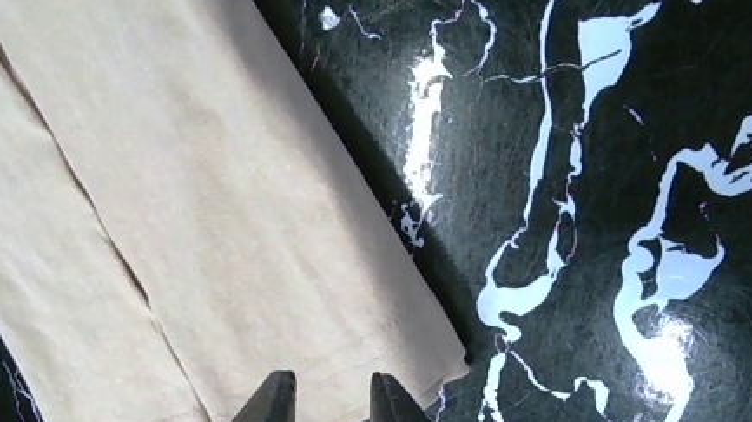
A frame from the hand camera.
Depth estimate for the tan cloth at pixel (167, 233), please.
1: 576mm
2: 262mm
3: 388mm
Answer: 2: 262mm
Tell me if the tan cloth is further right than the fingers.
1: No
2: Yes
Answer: 1: No
